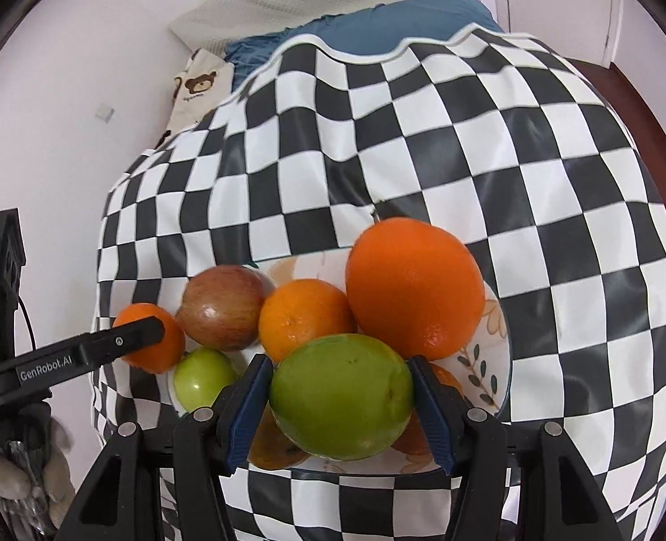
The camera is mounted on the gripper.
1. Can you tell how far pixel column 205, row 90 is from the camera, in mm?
The depth is 919 mm.
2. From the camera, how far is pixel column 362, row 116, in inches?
Estimated at 8.6 in.
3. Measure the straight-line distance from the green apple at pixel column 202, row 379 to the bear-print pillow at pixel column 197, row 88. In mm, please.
approx 1275 mm
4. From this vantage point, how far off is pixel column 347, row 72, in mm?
Its depth is about 241 mm.
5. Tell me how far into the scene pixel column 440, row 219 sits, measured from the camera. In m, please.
It's roughly 0.185 m from the lens.
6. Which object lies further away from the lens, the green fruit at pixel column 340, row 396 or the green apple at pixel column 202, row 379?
That's the green apple.
